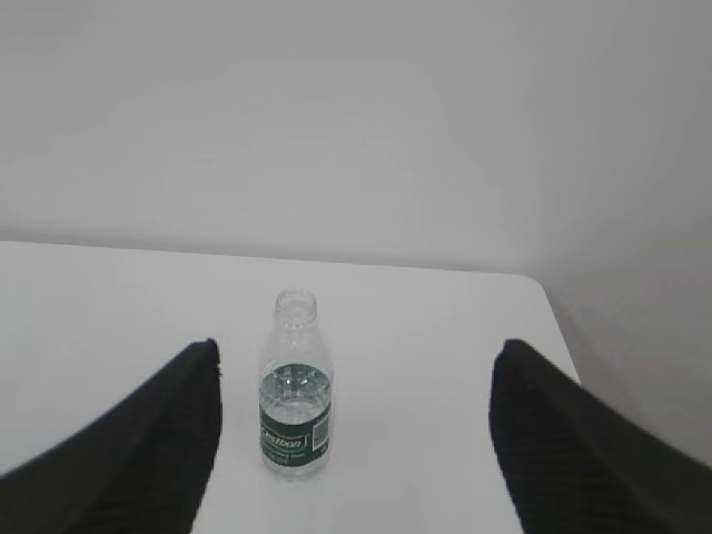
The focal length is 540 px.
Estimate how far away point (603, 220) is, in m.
0.679
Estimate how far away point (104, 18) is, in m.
0.556
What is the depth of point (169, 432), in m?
0.090
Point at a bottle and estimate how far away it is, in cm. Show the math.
Pixel: (295, 362)
Edges: (259, 384), (330, 384)
Size in the image = 330 − 259 = 71 px
Real size ≈ 5.3 cm
Depth = focal length × real size ÷ size in the image = 540 × 5.3 ÷ 71 = 40.3 cm
